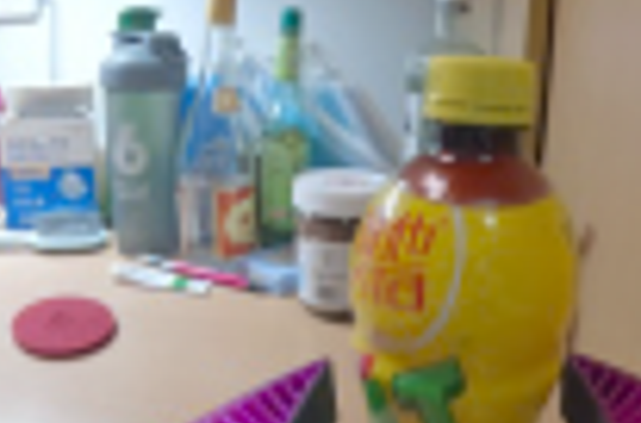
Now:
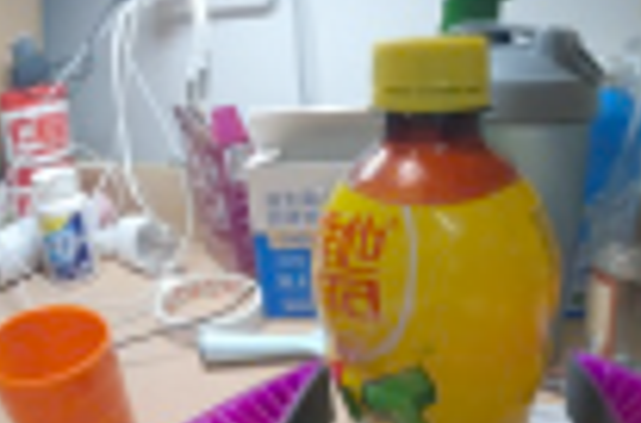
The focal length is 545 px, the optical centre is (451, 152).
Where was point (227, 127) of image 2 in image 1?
out of view
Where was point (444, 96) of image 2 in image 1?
moved
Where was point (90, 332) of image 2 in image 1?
out of view
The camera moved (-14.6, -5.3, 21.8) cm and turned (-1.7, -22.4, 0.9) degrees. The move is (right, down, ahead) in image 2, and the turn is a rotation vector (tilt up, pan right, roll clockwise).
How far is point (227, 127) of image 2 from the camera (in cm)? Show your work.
Match in image 1: out of view, so can't triangulate
Depth by eye ≈ 43.5 cm
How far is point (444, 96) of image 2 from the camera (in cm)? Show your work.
Match in image 1: it moved, so can't triangulate
Depth by eye ≈ 12.2 cm
